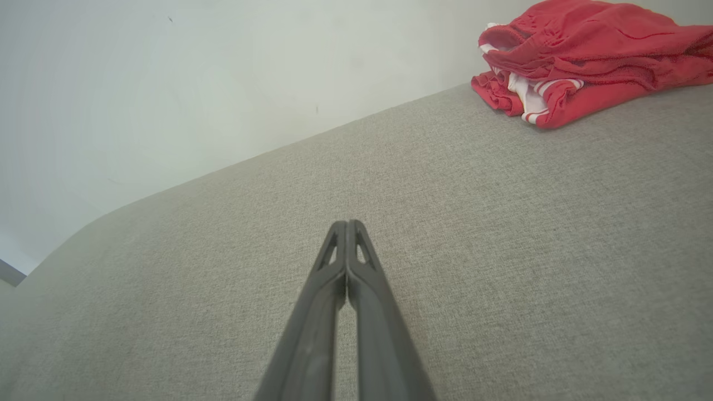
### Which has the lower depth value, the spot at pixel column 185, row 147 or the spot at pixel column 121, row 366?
The spot at pixel column 121, row 366.

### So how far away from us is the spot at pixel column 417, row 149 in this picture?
27.6 centimeters.

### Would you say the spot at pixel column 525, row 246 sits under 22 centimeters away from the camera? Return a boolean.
True

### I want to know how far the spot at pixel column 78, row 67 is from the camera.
52.6 centimeters.

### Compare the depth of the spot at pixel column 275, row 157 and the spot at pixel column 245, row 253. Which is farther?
The spot at pixel column 275, row 157.

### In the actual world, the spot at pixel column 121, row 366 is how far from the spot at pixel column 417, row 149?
31.3 centimeters.

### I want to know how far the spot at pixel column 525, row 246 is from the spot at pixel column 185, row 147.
71.6 centimeters.

